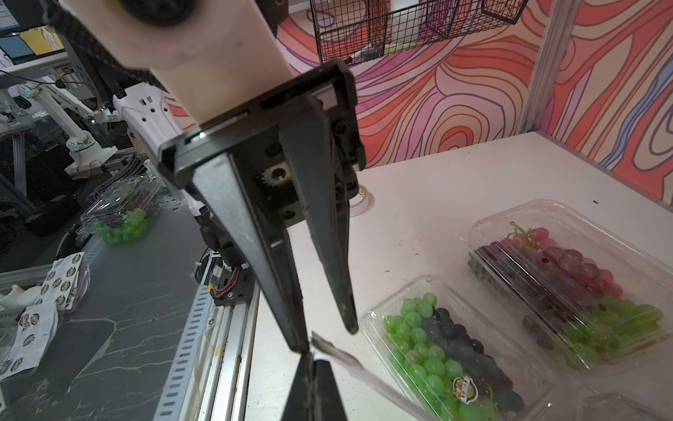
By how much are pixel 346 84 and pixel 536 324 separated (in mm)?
372

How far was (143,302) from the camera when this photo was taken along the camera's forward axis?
0.481m

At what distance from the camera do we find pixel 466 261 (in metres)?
0.457

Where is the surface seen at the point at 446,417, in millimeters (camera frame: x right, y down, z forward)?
(106, 188, 255)

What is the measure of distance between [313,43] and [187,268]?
1.812ft

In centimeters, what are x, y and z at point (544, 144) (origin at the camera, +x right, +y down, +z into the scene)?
(50.4, -14.9, 67.9)

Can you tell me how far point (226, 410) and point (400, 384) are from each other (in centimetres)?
23.4

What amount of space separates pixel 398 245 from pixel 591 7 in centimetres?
60.6

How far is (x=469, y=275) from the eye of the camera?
436 millimetres

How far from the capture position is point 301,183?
0.354 ft

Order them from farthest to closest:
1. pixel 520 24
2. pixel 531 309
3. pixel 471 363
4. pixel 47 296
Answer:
pixel 520 24 → pixel 47 296 → pixel 531 309 → pixel 471 363

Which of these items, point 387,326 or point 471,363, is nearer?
point 471,363

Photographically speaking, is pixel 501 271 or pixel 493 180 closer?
pixel 501 271

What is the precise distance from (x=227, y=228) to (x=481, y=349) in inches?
13.70

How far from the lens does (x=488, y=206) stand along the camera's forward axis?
549mm

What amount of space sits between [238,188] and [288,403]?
0.078m

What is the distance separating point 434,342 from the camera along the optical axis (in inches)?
12.69

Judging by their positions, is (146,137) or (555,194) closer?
(146,137)

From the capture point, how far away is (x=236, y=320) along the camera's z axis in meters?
0.430

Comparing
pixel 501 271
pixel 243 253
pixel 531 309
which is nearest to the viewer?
pixel 243 253

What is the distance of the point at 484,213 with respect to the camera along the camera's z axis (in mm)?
536

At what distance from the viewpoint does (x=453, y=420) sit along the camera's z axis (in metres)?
0.253

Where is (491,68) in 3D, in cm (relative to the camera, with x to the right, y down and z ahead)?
(38.1, -32.7, 68.5)
